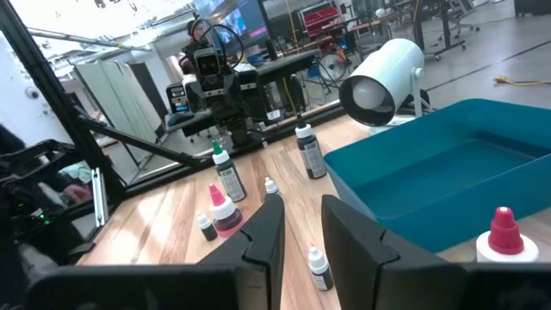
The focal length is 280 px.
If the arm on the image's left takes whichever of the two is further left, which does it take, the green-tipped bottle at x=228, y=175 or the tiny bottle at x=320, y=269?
the green-tipped bottle
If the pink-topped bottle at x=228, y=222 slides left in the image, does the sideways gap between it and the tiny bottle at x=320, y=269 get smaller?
no
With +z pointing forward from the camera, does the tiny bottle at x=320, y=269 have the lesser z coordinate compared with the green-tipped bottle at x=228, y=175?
yes
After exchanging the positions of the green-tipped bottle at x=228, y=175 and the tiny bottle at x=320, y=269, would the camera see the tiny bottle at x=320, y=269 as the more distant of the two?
yes
